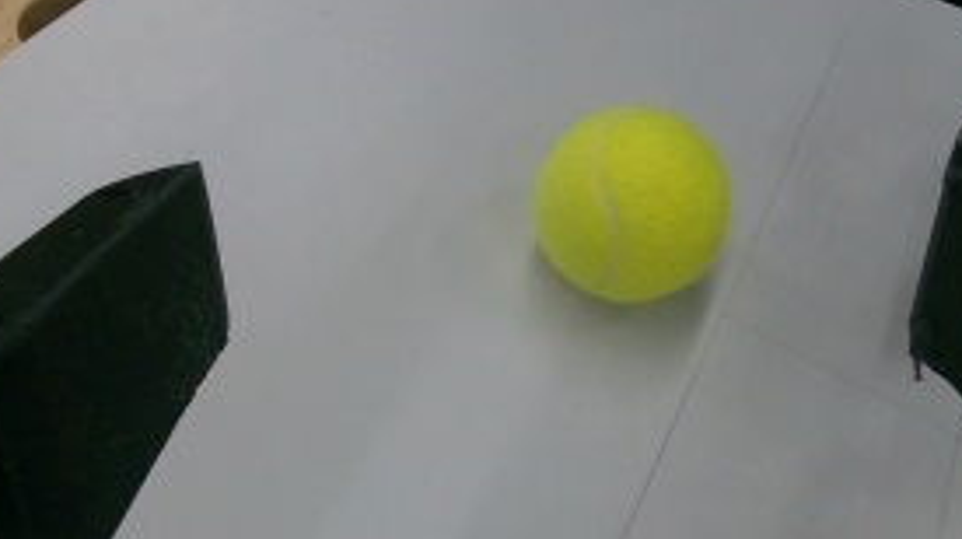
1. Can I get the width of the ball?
6 centimeters
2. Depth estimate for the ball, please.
23 centimeters
